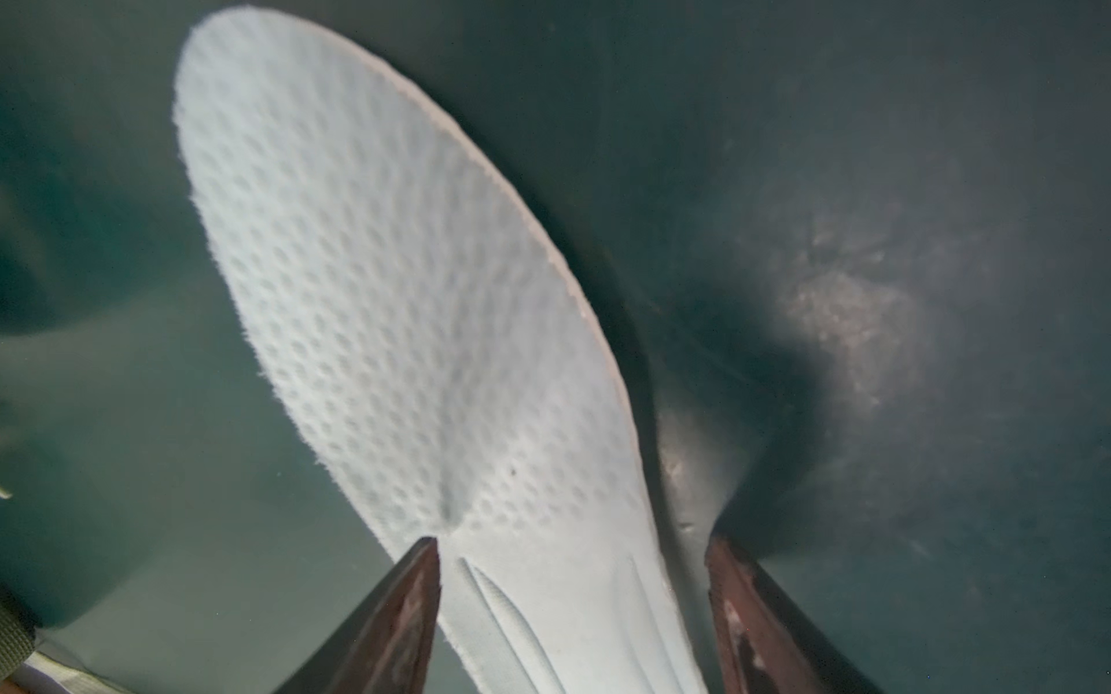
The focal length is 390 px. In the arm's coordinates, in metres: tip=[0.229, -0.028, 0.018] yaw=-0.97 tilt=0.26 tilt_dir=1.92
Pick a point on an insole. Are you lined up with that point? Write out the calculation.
Insole: at (426, 338)
Where the gripper would land: (565, 552)
Error right in the image: about -0.034 m
Error up in the image: about 0.049 m
Image right, in the arm's axes = (cos(yaw), sin(yaw)) = (cos(-0.97), sin(-0.97)) = (0.565, -0.825)
Image up, in the arm's axes = (-sin(yaw), cos(yaw)) = (0.825, 0.565)
Move = error right * image right + error up * image up = -0.034 * (0.565, -0.825) + 0.049 * (0.825, 0.565) = (0.021, 0.056) m
Goal = tip + move = (0.229, -0.028) + (0.021, 0.056) = (0.250, 0.028) m
Distance to move = sqrt(0.021^2 + 0.056^2) = 0.060 m
Lined up (within 0.02 m)? 0.060 >= 0.02, so no
